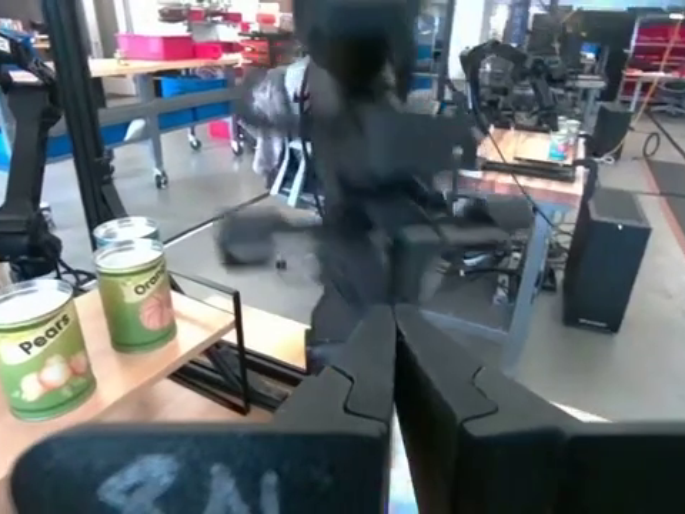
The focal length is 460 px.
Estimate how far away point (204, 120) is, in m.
3.974
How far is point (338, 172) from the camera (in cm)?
26.8
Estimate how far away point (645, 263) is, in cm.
301.0
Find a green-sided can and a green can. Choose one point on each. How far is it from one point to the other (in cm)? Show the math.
Green-sided can: pixel (136, 227), depth ~ 51.9 cm
Green can: pixel (27, 320), depth ~ 35.4 cm
Offset in the image plane ~ 8.2 cm
Depth offset = 51.9 - 35.4 = 16.5 cm
Straight-line distance = sqrt(offset in the image plane**2 + depth offset**2) = sqrt(8.2**2 + 16.5**2) = 18.4 cm
